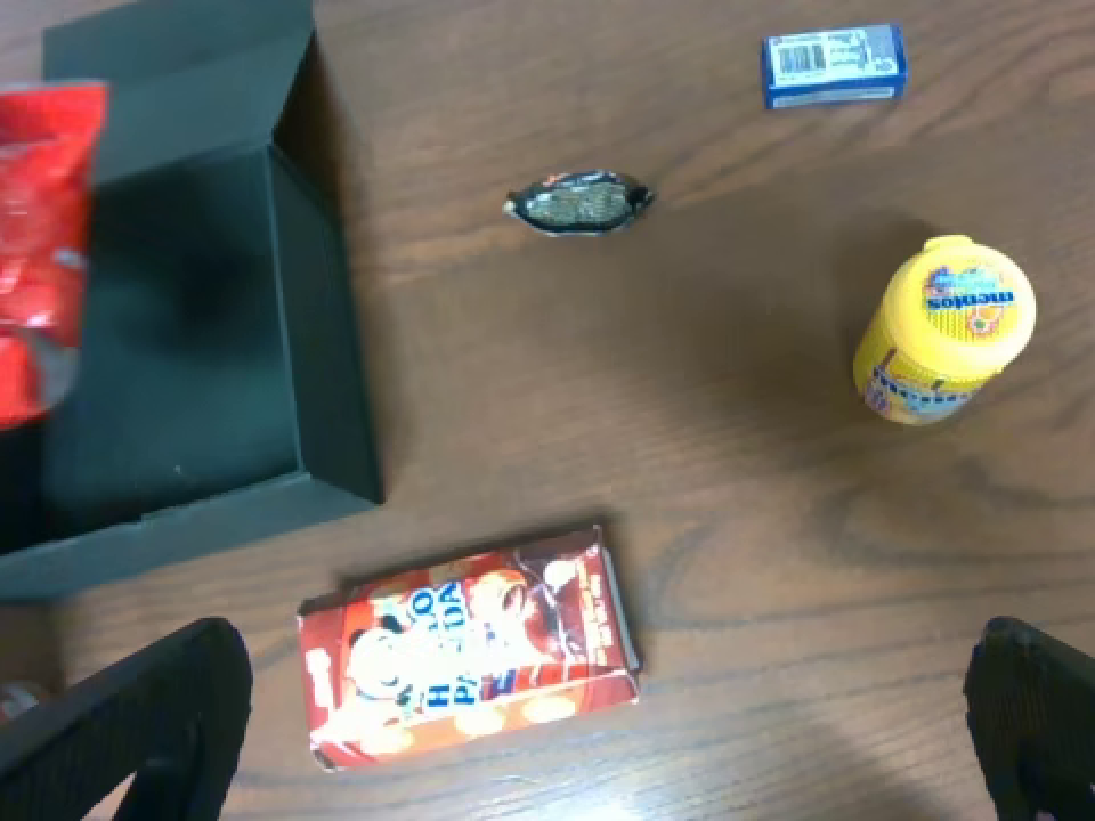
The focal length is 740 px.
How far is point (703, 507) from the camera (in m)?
0.368
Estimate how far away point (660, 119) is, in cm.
44.4
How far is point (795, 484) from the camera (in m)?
0.366
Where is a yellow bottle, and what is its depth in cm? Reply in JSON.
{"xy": [947, 334], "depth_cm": 28.6}
